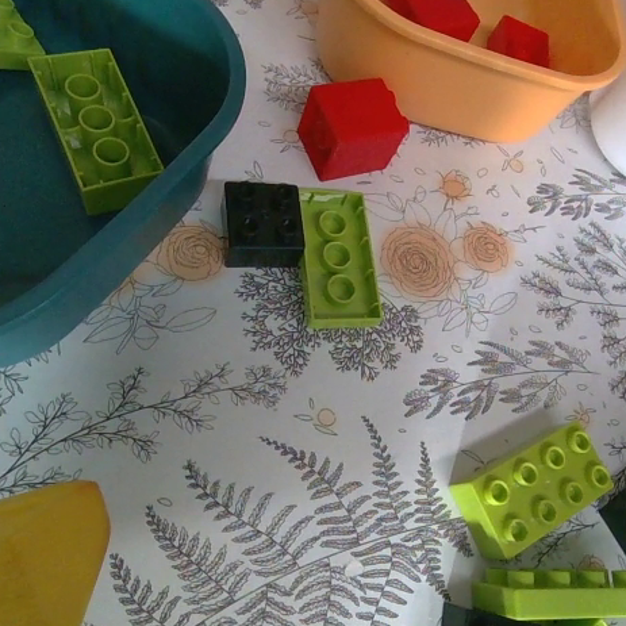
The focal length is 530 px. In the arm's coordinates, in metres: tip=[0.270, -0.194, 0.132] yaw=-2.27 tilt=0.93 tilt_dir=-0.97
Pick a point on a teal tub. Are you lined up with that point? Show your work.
Teal tub: pixel (2, 188)
Spot straight below the gripper: (261, 528)
Offset right in the image ≈ -0.112 m
Offset up in the image ≈ 0.123 m
Image right, in the arm's axes = (cos(yaw), sin(yaw)) = (cos(-2.27), sin(-2.27)) = (-0.644, -0.765)
Image up, in the arm's axes = (-sin(yaw), cos(yaw)) = (0.765, -0.644)
Move = offset right · image right + offset up · image up = -0.112 · (-0.644, -0.765) + 0.123 · (0.765, -0.644) = (0.166, 0.006) m
Target = tip + move = (0.270, -0.194) + (0.166, 0.006) = (0.436, -0.188) m
Distance to move = √(0.166² + 0.006²) = 0.166 m
Lined up (within 0.02 m)? 0.166 ≥ 0.02, so no
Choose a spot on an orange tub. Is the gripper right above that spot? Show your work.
Orange tub: pixel (488, 93)
Spot straight below the gripper: (261, 528)
Offset right in the image ≈ 0.089 m
Offset up in the image ≈ 0.195 m
Image right, in the arm's axes = (cos(yaw), sin(yaw)) = (cos(-2.27), sin(-2.27)) = (-0.644, -0.765)
Image up, in the arm's axes = (-sin(yaw), cos(yaw)) = (0.765, -0.644)
Move = offset right · image right + offset up · image up = 0.089 · (-0.644, -0.765) + 0.195 · (0.765, -0.644) = (0.092, -0.194) m
Target = tip + move = (0.270, -0.194) + (0.092, -0.194) = (0.362, -0.388) m
Distance to move = √(0.092² + (-0.194)²) = 0.215 m
Lined up (within 0.02 m)? 0.215 ≥ 0.02, so no
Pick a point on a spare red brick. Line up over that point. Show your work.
Spare red brick: pixel (350, 127)
Spot straight below the gripper: (261, 528)
Offset right in the image ≈ 0.023 m
Offset up in the image ≈ 0.166 m
Image right, in the arm's axes = (cos(yaw), sin(yaw)) = (cos(-2.27), sin(-2.27)) = (-0.644, -0.765)
Image up, in the arm's axes = (-sin(yaw), cos(yaw)) = (0.765, -0.644)
Move = offset right · image right + offset up · image up = 0.023 · (-0.644, -0.765) + 0.166 · (0.765, -0.644) = (0.112, -0.124) m
Target = tip + move = (0.270, -0.194) + (0.112, -0.124) = (0.382, -0.318) m
Distance to move = √(0.112² + (-0.124)²) = 0.167 m
Lined up to begin with (within 0.02 m)? 0.167 ≥ 0.02, so no
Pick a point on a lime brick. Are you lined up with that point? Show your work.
Lime brick: pixel (340, 256)
Spot straight below the gripper: (261, 528)
Offset right in the image ≈ 0.026 m
Offset up in the image ≈ 0.113 m
Image right, in the arm's axes = (cos(yaw), sin(yaw)) = (cos(-2.27), sin(-2.27)) = (-0.644, -0.765)
Image up, in the arm's axes = (-sin(yaw), cos(yaw)) = (0.765, -0.644)
Move = offset right · image right + offset up · image up = 0.026 · (-0.644, -0.765) + 0.113 · (0.765, -0.644) = (0.070, -0.093) m
Target = tip + move = (0.270, -0.194) + (0.070, -0.093) = (0.340, -0.287) m
Distance to move = √(0.070² + (-0.093)²) = 0.116 m
Lined up (within 0.02 m)? 0.116 ≥ 0.02, so no
